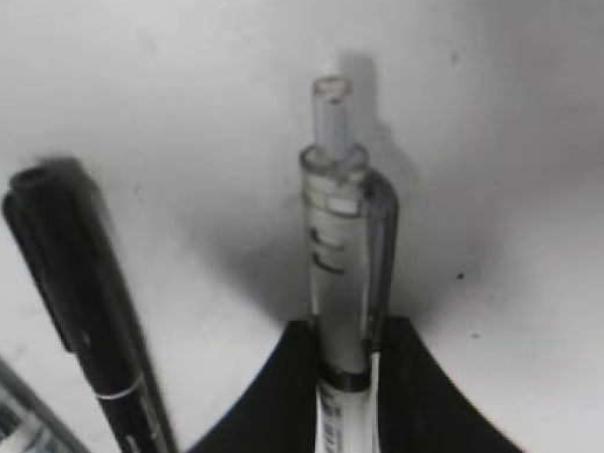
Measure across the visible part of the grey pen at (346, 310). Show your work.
Real size ~ 1.5 cm
Endpoints: (313, 313), (386, 307)
Size in pixels = sqrt((386 - 313)**2 + (313 - 307)**2) = 73 px
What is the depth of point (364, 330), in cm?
10.9
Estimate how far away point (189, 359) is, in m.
0.13
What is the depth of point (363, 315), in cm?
10.7
